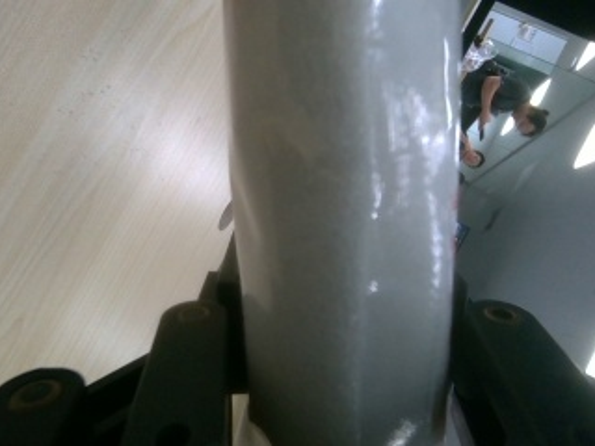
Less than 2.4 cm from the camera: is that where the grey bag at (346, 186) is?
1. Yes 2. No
2
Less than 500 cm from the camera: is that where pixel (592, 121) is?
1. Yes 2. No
1
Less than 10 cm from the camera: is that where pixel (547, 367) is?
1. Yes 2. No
1
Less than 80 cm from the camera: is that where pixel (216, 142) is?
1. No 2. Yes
2
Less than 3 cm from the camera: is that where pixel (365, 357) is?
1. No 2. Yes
1
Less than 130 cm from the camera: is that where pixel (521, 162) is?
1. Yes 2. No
2
